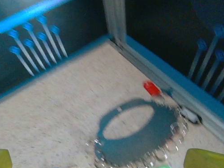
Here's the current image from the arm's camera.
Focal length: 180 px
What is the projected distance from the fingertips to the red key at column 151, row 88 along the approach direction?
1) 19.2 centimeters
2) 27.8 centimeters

2

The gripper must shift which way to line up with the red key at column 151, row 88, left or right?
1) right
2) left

1

